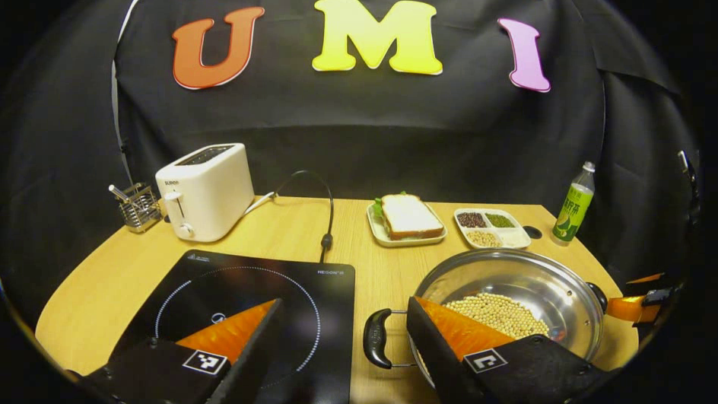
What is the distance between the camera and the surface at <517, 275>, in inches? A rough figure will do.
approximately 11 in
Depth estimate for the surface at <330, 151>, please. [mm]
approximately 599 mm
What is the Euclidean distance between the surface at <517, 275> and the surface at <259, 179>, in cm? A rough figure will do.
approximately 63 cm
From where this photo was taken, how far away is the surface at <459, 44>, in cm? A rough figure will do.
approximately 48 cm
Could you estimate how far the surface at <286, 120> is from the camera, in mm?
approximately 559 mm
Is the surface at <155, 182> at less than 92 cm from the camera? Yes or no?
yes
